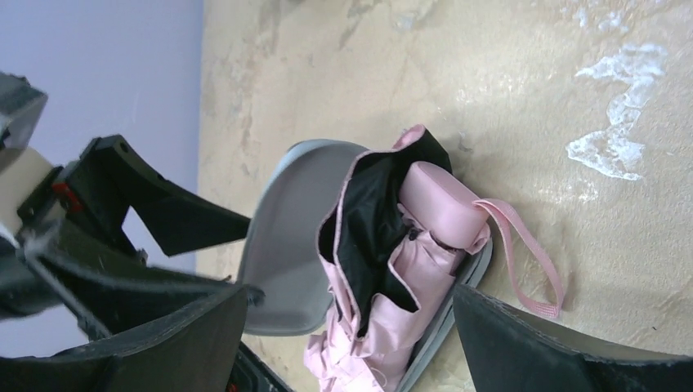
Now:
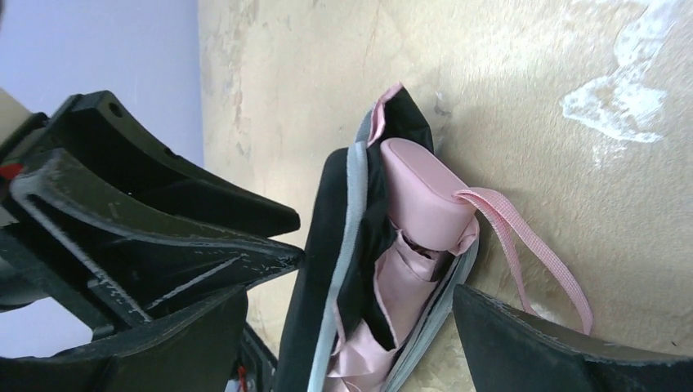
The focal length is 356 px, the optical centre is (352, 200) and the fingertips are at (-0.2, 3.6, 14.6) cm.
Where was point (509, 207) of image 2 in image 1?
[514, 214]
